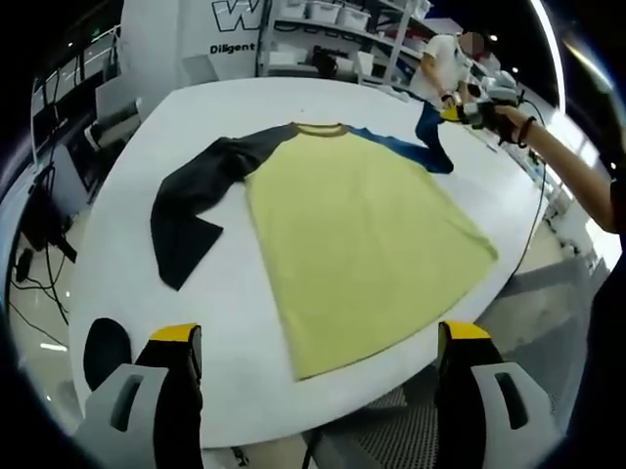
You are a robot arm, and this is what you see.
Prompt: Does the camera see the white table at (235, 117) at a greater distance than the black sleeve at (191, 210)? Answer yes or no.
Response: Yes

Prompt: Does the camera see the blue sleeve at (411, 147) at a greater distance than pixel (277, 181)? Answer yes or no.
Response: Yes

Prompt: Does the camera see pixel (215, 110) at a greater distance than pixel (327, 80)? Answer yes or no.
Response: No

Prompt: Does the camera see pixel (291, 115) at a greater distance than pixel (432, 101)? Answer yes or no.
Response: No

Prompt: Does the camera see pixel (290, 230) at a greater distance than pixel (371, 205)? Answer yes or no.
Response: No

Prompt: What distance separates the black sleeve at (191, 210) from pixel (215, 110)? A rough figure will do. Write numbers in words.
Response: Four hundred three millimetres

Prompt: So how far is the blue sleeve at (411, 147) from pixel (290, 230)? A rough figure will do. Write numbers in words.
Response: Four hundred twelve millimetres

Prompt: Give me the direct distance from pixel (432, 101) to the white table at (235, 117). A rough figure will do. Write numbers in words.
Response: One thousand three hundred sixty-nine millimetres

